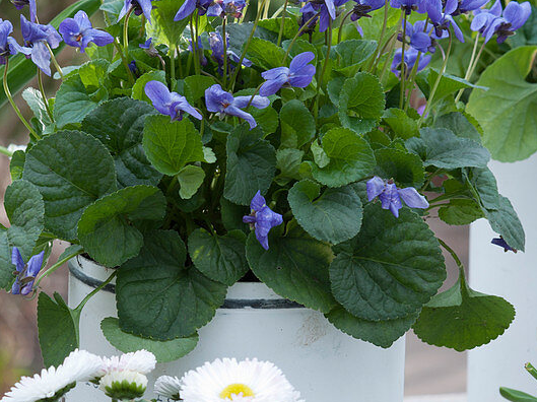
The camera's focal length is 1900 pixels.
1. open gripper how much for the flower stem @ [13, 105]?
0.2 cm
2. please estimate depth for the flower stem @ [13, 105]
A) 85.1 cm B) 58.9 cm C) 40.7 cm D) 28.2 cm
A)
